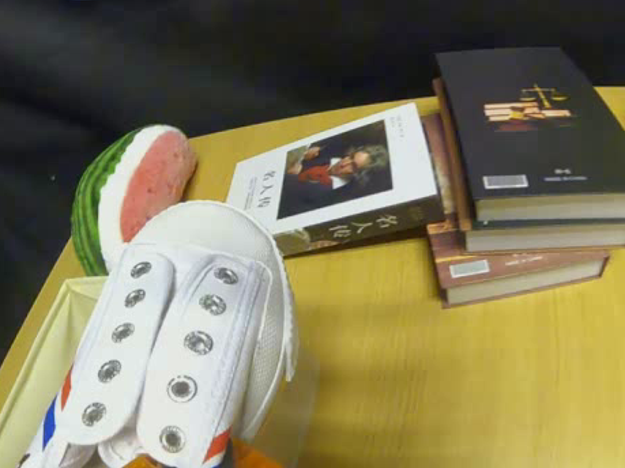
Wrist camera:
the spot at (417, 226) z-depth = 47.3 cm.
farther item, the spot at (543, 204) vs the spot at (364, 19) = The spot at (364, 19).
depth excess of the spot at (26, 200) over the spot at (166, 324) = 73.8 cm.
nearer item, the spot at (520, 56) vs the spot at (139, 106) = The spot at (520, 56).
